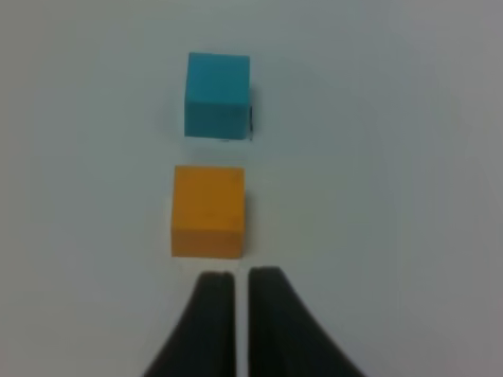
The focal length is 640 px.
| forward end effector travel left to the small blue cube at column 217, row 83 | 293mm |
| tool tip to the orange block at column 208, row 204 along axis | 218mm |
